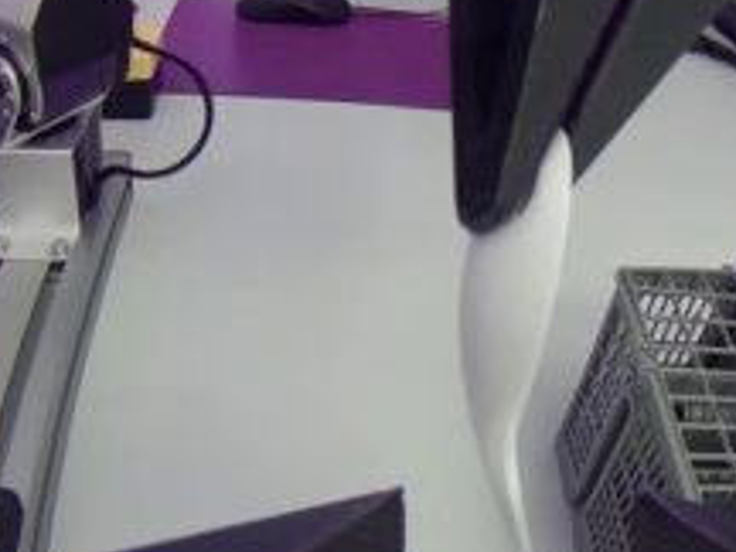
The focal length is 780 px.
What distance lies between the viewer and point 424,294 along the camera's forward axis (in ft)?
1.617

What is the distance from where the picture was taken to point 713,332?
0.312 metres

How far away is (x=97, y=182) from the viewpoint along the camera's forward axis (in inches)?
18.21

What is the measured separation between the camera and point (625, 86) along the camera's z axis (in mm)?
94

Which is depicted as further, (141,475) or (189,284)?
(189,284)

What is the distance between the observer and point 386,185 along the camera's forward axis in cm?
58.4

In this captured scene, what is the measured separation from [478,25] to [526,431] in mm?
338

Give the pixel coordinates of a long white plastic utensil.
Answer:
(506, 468)

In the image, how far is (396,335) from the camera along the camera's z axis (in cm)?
46.0

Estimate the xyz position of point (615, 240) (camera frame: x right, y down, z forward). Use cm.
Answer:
(18.6, -2.8, 56.6)

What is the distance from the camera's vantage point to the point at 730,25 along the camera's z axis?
3.335 feet

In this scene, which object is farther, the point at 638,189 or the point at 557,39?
the point at 638,189

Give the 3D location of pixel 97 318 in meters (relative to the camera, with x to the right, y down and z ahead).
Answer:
(-0.162, 0.024, 0.440)

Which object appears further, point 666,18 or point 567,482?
point 567,482

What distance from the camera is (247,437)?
39.0cm

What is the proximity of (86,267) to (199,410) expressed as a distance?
0.354ft

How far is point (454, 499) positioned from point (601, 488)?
77 mm
